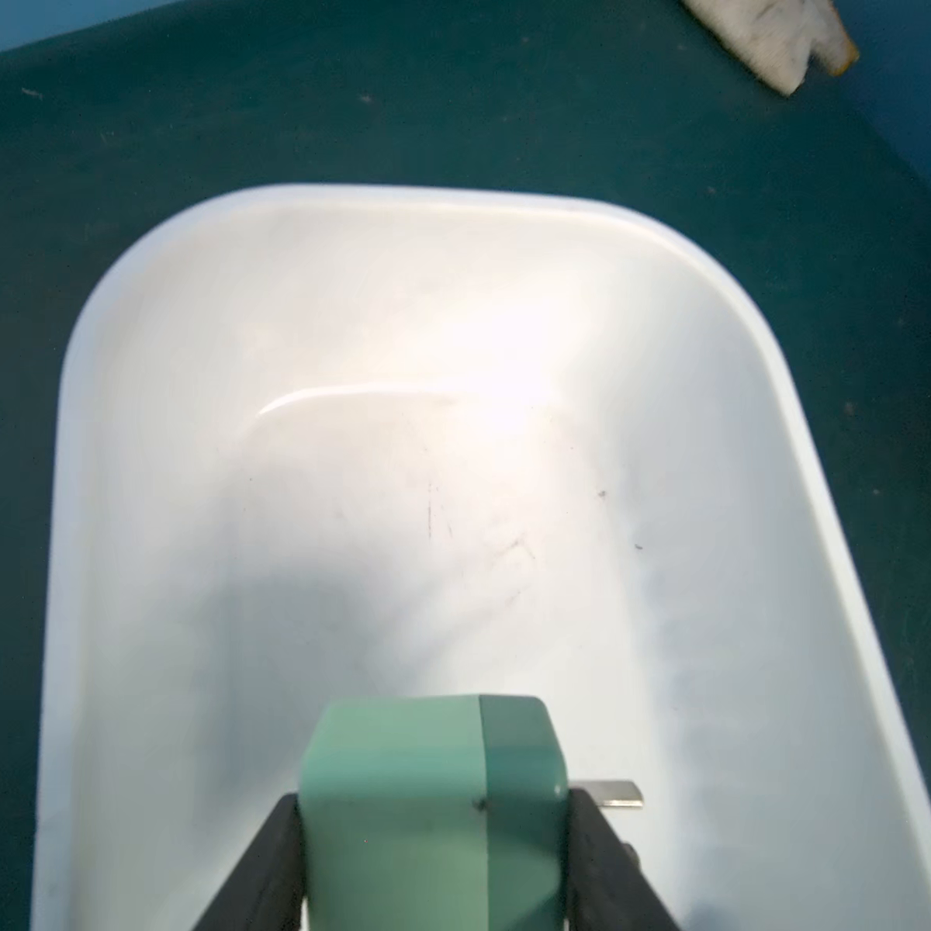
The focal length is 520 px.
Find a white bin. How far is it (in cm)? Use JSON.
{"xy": [115, 339], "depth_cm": 10.1}
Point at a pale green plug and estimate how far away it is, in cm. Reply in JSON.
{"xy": [422, 773], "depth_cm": 8.5}
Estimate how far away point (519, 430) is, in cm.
18.0
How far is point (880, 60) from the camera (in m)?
0.255
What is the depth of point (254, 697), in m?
0.145
